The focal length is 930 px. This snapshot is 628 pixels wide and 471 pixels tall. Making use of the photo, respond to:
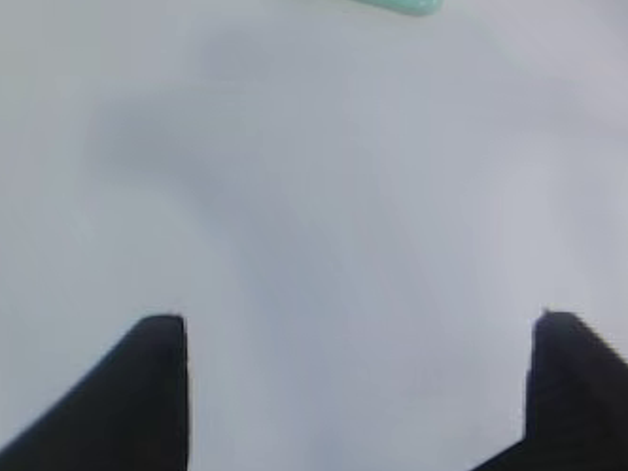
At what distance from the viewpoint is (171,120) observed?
30.3cm

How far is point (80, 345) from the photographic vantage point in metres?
0.286

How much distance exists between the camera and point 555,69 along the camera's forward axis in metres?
0.343

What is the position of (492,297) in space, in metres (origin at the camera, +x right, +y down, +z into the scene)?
(0.062, 0.021, 0.323)

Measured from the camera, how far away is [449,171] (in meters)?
0.326

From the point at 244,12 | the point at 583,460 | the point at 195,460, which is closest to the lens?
the point at 583,460

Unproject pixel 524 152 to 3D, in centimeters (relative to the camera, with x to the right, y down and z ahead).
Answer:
(7.7, -3.0, 33.5)

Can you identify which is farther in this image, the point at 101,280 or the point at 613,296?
the point at 613,296

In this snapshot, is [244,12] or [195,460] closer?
[195,460]

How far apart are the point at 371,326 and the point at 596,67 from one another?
0.442 ft

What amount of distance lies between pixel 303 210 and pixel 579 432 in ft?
0.703

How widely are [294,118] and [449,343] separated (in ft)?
0.301

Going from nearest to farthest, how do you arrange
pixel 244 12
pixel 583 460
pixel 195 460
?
pixel 583 460
pixel 195 460
pixel 244 12

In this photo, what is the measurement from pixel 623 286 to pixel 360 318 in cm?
10.0

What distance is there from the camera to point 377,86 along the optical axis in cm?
32.4

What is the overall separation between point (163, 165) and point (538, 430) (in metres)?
0.205

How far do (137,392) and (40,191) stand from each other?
0.204 metres

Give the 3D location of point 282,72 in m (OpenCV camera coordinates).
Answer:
(-0.011, -0.056, 0.315)

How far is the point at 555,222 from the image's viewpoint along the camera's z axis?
1.094ft

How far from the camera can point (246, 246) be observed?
0.303 meters

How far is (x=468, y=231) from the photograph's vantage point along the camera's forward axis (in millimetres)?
324

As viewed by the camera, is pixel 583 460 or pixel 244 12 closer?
pixel 583 460

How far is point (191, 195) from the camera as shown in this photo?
0.987 ft
